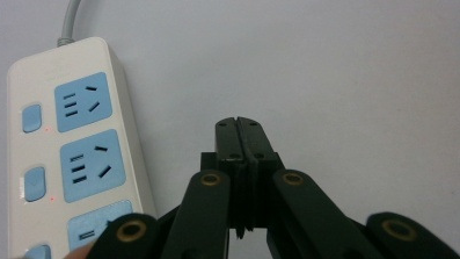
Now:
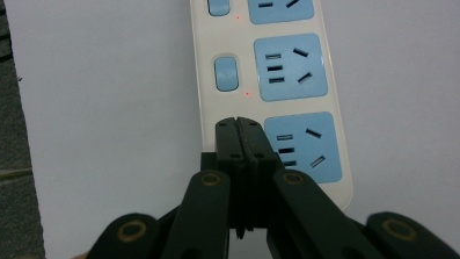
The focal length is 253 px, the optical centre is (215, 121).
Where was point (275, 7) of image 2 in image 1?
[79, 114]
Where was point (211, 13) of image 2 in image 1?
[25, 130]
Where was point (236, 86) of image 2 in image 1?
[43, 194]
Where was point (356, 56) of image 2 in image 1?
[182, 132]
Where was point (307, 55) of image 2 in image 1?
[107, 149]
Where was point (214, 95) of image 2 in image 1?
[22, 207]
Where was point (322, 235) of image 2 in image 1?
on the gripper
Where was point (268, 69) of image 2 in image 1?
[72, 170]
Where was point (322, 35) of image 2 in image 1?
[120, 129]
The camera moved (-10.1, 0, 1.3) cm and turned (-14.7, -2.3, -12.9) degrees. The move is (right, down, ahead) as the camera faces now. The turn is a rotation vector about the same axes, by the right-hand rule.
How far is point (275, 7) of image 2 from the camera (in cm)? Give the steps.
Match in image 1: (79, 114)
Lens distortion: small
With the camera's turn undone = (79, 114) rotated by (14.7, 2.3, 12.9) degrees = (97, 18)
Parallax in x = 97 - 275 = -178 px
Pixels from centre = 97 - 215 = -118 px
Depth = (focal length * move right - pixels from centre * move ahead) / parallax = (253 * (-10.1) - (-118) * 1.3) / (-178) = (-2555.3 - (-153.4)) / (-178) = -2401.9 / (-178) = 13.5 cm
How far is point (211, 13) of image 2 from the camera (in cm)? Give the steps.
Match in image 1: (25, 130)
Lens distortion: small
With the camera's turn undone = (25, 130) rotated by (14.7, 2.3, 12.9) degrees = (42, 22)
Parallax in x = 42 - 211 = -169 px
Pixels from centre = 42 - 215 = -173 px
Depth = (focal length * move right - pixels from centre * move ahead) / parallax = (253 * (-10.1) - (-173) * 1.3) / (-169) = (-2555.3 - (-224.9)) / (-169) = -2330.4 / (-169) = 13.8 cm
